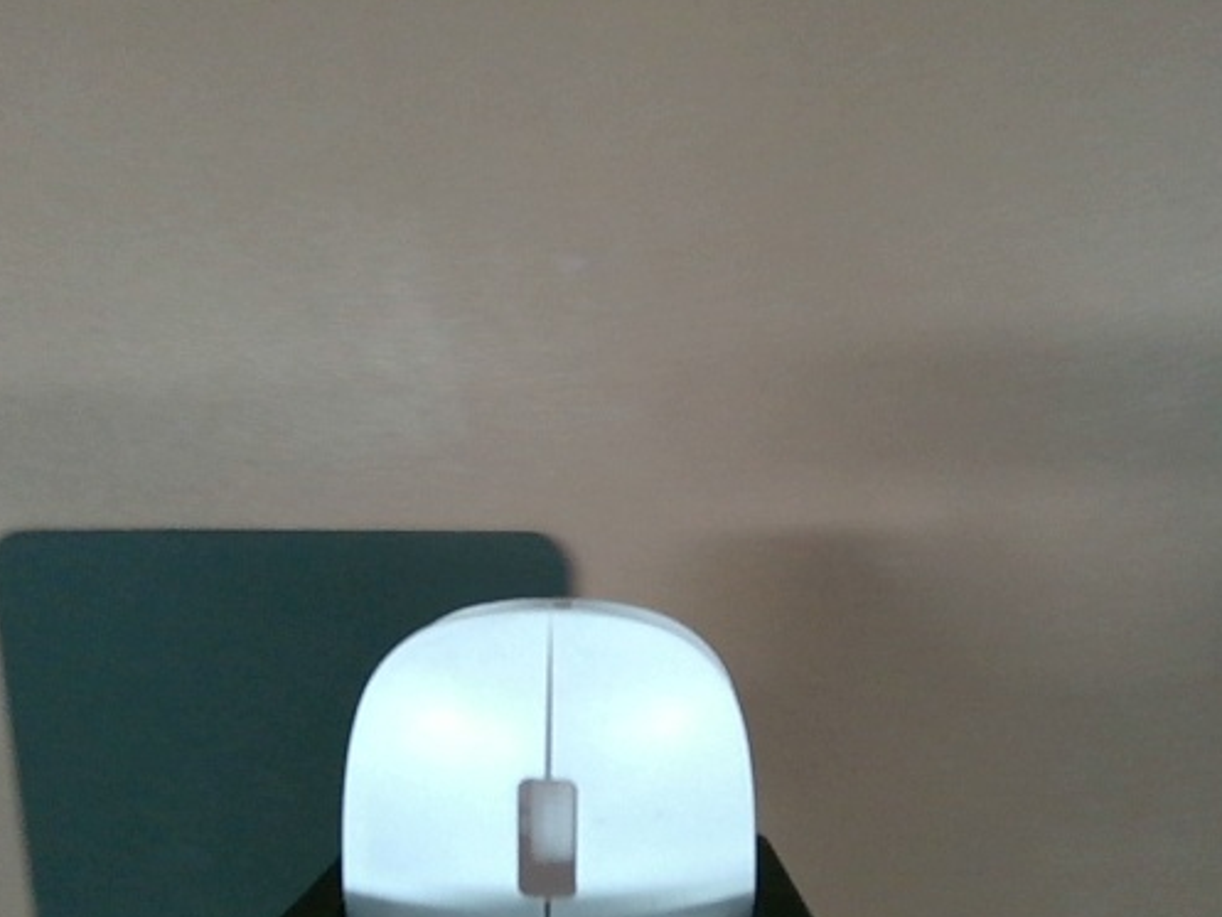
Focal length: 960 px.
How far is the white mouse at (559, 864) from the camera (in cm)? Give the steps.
Real span ≈ 5.4 cm
Endpoints: (342, 864), (753, 864)
Span in the image = 753 − 342 = 411 px
Depth = focal length × real span / span in the image = 960 × 5.4 / 411 = 12.6 cm
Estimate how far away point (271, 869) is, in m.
0.258
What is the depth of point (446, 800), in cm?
12.4
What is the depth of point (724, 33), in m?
0.211
